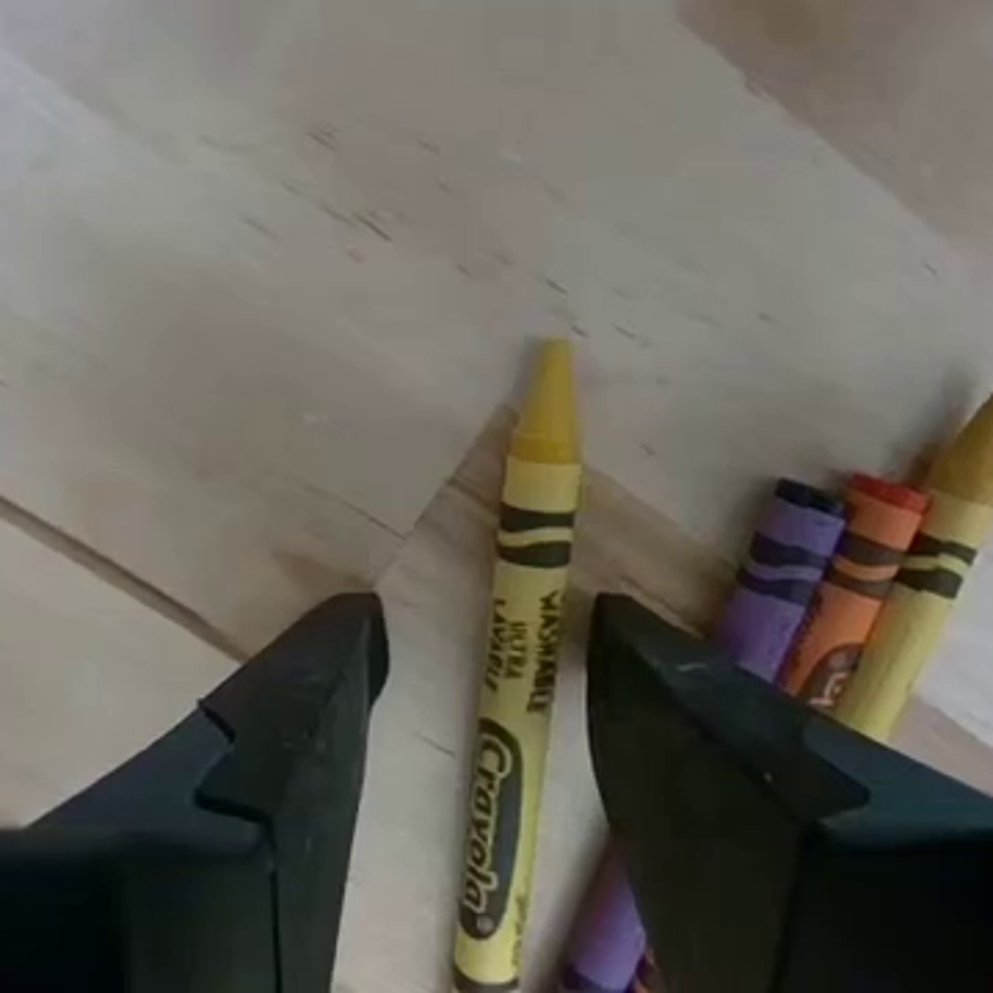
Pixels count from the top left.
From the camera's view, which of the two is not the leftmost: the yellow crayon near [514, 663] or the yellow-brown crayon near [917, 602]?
the yellow-brown crayon
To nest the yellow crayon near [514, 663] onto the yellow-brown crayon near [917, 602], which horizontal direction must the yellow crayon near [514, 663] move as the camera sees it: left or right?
right
